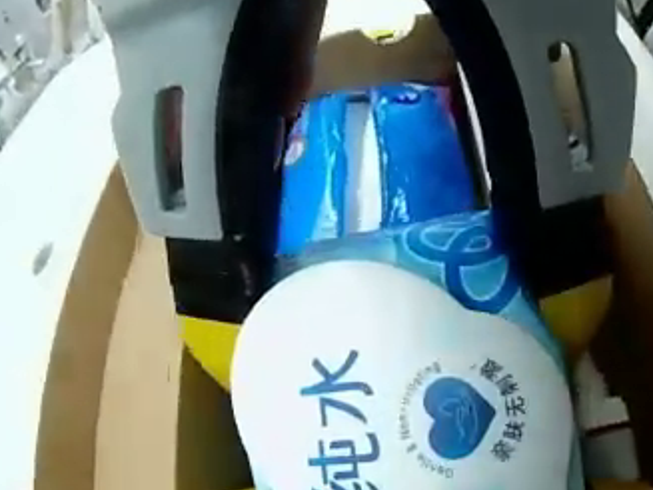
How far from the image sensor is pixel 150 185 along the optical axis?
8.8 centimetres

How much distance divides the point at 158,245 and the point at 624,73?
0.27 m

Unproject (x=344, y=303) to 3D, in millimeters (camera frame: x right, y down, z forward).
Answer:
(4, 13, 94)

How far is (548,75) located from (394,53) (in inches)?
6.56

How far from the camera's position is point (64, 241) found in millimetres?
383

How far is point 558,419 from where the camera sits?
2.82 inches

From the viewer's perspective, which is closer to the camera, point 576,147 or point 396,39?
point 576,147

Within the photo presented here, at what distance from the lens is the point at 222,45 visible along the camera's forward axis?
0.07 m

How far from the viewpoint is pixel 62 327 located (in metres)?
0.23

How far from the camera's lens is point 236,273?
98 millimetres

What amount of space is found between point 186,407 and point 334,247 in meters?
0.07

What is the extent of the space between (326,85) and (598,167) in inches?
7.24

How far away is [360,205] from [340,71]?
0.09m

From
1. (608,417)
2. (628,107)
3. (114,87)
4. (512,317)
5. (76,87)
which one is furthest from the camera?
(76,87)

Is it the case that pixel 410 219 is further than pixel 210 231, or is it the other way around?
pixel 410 219

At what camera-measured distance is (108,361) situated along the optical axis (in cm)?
23.0

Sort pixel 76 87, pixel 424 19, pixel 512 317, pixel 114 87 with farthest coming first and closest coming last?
pixel 76 87 → pixel 114 87 → pixel 424 19 → pixel 512 317

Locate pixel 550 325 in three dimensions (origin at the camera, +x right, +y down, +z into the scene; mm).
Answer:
(53, 18, 89)

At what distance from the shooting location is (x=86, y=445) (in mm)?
201

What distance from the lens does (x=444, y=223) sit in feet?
0.34

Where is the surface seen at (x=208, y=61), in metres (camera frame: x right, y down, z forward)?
(-0.023, -0.035, 0.073)

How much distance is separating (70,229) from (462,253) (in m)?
0.42

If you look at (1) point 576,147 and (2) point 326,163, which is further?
(2) point 326,163
